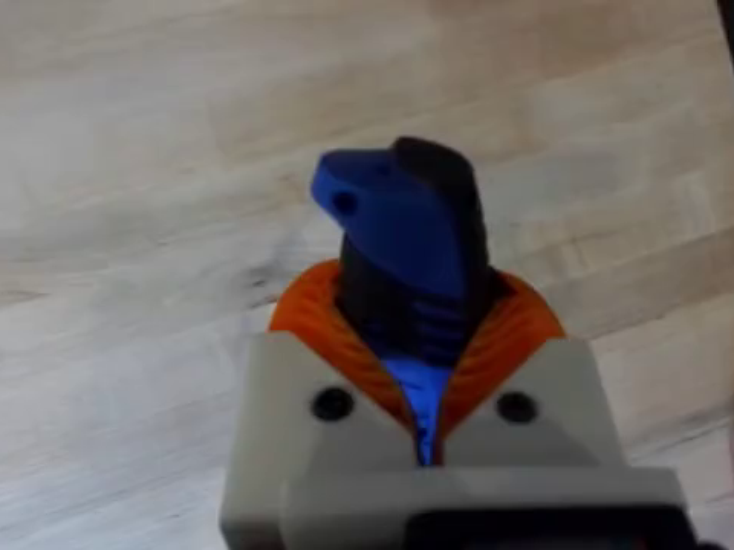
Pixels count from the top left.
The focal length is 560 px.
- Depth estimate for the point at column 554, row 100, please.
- 411 mm
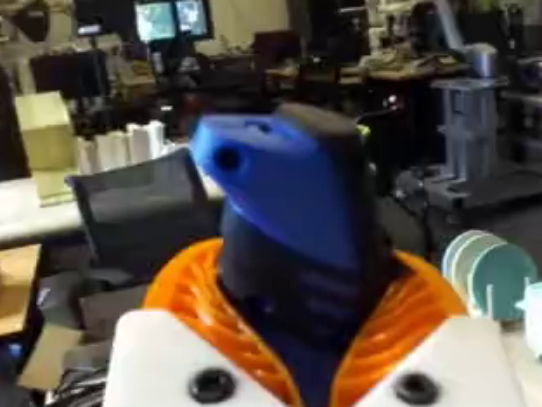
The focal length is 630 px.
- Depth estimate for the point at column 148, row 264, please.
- 2078 mm
